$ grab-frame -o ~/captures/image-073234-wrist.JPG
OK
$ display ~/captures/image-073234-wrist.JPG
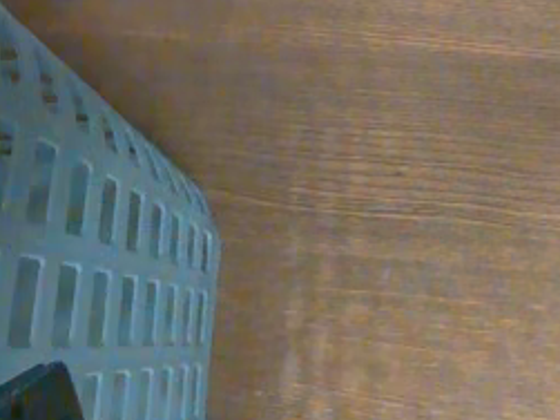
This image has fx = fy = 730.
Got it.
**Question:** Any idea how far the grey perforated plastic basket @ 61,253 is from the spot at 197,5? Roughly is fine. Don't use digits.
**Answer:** Twenty-eight centimetres.

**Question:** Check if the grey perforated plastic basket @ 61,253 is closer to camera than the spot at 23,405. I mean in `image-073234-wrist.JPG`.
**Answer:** No.

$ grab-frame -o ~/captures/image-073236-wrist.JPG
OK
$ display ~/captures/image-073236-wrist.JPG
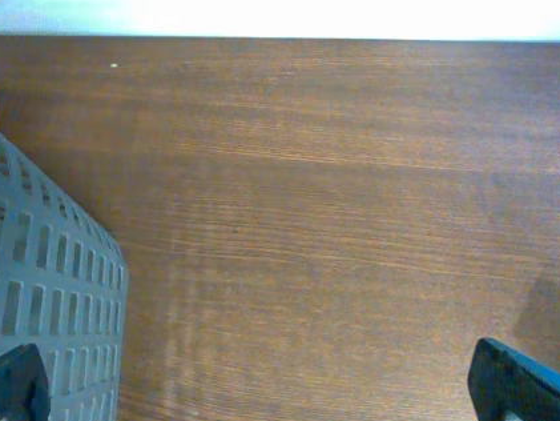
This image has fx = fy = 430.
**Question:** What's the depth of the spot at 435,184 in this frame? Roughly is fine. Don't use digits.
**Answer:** Forty-four centimetres.

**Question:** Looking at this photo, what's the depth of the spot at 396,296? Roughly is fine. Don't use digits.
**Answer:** Forty-one centimetres.

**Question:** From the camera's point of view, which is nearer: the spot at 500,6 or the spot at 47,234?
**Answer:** The spot at 47,234.

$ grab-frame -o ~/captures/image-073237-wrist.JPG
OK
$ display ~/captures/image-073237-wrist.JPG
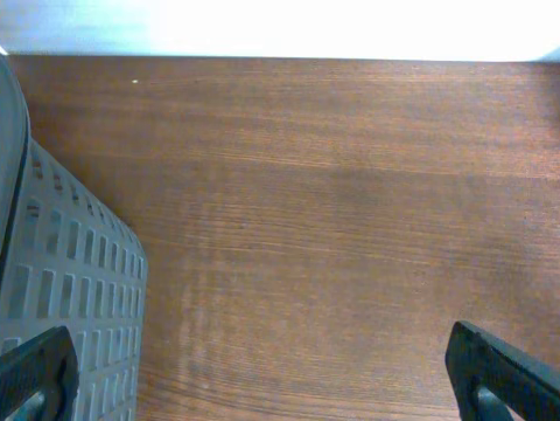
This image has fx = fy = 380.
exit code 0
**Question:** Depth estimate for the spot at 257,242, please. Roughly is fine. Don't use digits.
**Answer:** Forty-three centimetres.

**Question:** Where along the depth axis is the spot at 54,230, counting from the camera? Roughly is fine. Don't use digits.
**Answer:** Twenty-three centimetres.

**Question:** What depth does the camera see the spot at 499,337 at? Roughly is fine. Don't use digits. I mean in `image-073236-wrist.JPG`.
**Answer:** Forty centimetres.

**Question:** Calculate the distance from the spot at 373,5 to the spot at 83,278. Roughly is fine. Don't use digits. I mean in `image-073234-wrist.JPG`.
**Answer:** Twenty-seven centimetres.

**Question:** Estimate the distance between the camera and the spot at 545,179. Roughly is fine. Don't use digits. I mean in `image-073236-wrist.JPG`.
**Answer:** Forty-three centimetres.

